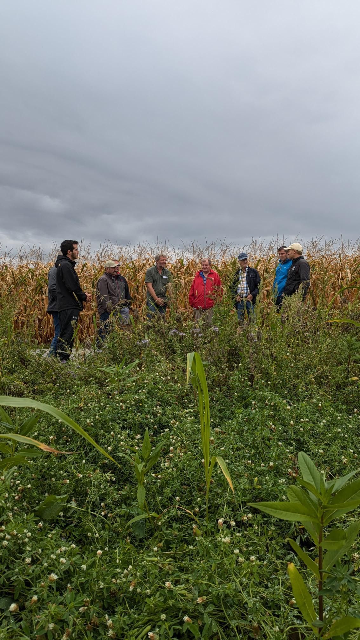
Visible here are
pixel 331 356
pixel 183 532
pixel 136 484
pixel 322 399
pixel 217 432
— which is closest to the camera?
pixel 183 532

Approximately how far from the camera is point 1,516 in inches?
74.4

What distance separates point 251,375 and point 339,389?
0.94 meters

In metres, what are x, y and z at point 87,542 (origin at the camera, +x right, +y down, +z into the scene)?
(-0.48, 1.16, 1.99)

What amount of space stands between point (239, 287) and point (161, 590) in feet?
21.4

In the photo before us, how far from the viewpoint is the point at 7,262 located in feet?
42.3

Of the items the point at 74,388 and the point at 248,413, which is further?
the point at 74,388

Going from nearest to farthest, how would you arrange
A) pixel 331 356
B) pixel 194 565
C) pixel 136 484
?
pixel 194 565 → pixel 136 484 → pixel 331 356

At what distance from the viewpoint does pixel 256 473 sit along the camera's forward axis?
94.3 inches

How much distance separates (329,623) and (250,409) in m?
2.04

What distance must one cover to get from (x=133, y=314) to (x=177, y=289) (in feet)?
4.29

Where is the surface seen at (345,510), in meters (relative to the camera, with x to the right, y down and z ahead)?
(0.51, 0.59, 1.19)

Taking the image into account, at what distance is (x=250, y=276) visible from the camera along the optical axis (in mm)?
7789

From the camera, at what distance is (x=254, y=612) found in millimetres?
1526

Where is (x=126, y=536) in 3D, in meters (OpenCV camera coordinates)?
(-0.29, 1.15, 2.04)

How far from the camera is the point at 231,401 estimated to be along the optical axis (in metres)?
3.62

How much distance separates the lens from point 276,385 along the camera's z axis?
12.3ft

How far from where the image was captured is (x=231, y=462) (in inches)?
97.7

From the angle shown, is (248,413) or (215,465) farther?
(248,413)

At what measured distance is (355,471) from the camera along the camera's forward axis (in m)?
1.32

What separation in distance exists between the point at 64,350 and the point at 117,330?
179cm

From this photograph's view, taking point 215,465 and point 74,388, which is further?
point 74,388

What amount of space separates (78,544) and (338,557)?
4.48 ft
